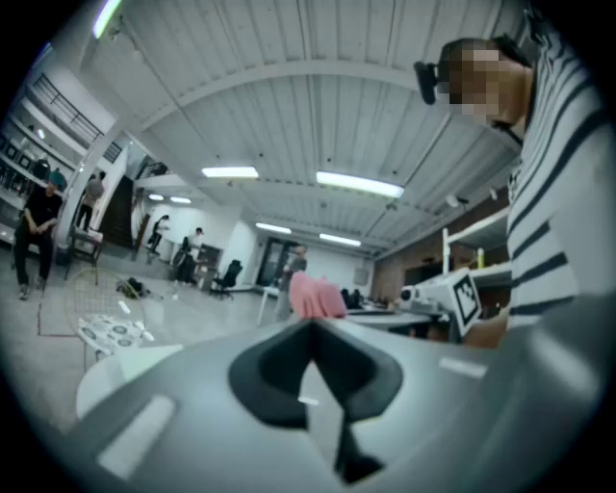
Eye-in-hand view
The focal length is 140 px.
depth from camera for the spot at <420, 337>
0.11 m
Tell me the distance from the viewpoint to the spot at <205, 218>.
4.10 m
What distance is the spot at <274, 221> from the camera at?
4.77 m
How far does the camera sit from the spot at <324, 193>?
2.78 m
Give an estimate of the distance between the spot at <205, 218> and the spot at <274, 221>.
2.32 m
